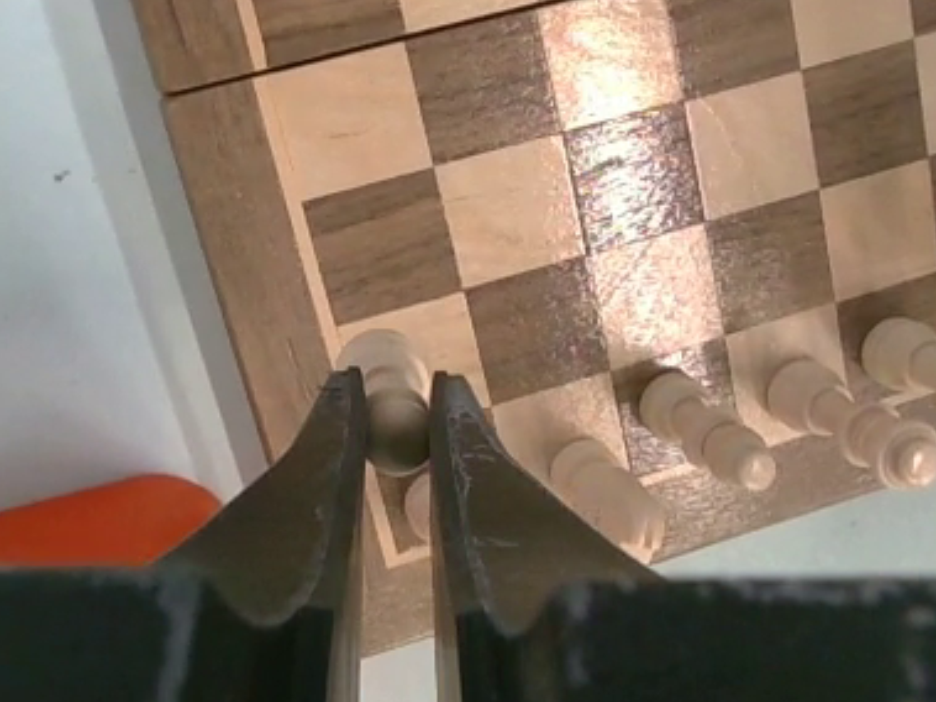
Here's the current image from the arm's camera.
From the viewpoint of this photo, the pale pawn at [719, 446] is 20.6 cm away.
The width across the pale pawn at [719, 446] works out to 1.3 cm.
